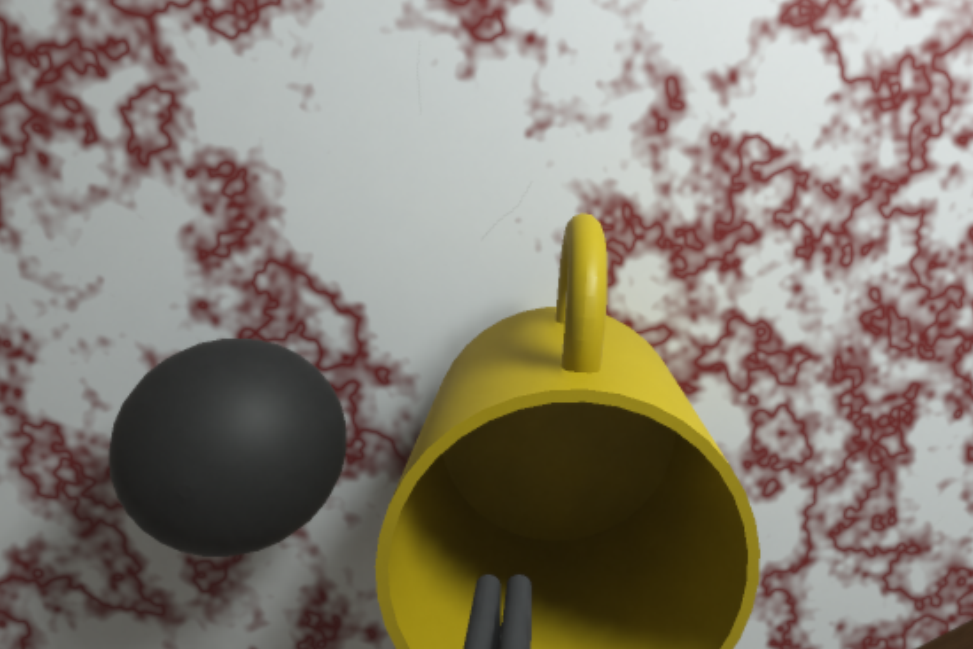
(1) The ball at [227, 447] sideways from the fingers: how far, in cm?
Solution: 8.1 to the left
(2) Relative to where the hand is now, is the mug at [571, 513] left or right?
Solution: right
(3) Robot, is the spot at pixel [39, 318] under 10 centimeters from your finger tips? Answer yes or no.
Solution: No.
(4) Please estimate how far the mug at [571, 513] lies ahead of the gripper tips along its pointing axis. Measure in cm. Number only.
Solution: 13.7
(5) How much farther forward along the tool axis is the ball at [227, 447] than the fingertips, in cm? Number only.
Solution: 7.6
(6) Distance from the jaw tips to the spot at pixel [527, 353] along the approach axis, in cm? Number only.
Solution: 8.3
